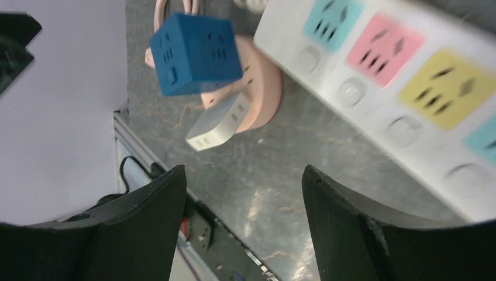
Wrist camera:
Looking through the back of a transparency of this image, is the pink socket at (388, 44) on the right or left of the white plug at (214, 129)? Left.
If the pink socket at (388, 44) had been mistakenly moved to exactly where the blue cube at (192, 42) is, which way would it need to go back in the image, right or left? Right.
